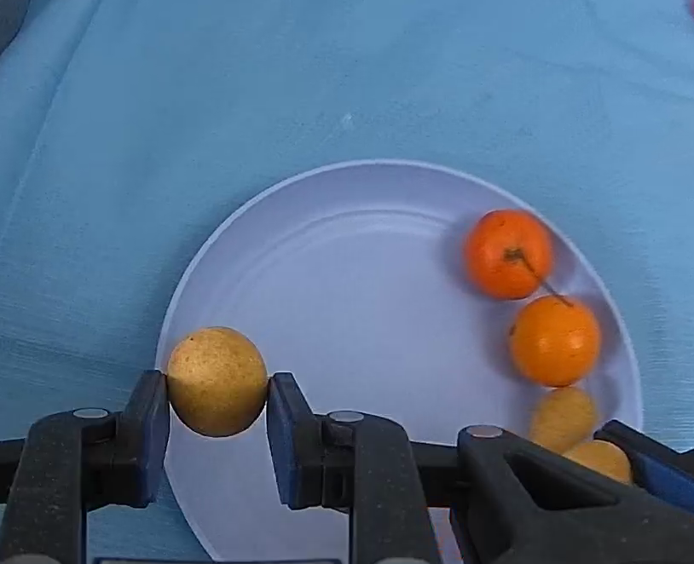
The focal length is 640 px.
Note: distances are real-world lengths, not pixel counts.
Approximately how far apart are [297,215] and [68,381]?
11.0 centimetres

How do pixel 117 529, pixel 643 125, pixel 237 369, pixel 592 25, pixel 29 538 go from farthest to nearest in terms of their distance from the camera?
pixel 592 25
pixel 643 125
pixel 117 529
pixel 237 369
pixel 29 538

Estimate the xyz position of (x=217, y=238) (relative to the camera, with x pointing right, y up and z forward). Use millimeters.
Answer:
(-47, 16, 229)

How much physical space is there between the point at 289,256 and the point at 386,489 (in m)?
0.173

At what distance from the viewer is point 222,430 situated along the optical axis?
0.472 ft

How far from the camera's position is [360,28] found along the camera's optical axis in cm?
32.9

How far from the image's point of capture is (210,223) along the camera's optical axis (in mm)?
258

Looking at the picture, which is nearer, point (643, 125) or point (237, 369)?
point (237, 369)

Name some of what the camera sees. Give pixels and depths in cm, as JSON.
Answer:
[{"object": "blue cloth", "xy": [325, 48], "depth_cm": 31.7}, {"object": "round yellow-brown fruit", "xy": [218, 376], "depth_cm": 14.3}, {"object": "pale blue plate", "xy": [325, 261], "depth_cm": 25.3}]

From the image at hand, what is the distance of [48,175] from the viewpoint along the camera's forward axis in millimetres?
244

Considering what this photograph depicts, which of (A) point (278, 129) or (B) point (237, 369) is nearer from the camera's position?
(B) point (237, 369)

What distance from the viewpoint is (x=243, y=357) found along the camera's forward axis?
148mm

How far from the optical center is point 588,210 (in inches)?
12.19

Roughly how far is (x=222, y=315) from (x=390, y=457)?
0.145 metres

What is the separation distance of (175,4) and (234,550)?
269 millimetres

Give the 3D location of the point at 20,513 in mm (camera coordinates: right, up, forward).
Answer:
(-39, -30, 67)

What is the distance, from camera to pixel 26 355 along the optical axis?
0.213 metres

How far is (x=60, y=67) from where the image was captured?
0.869 feet
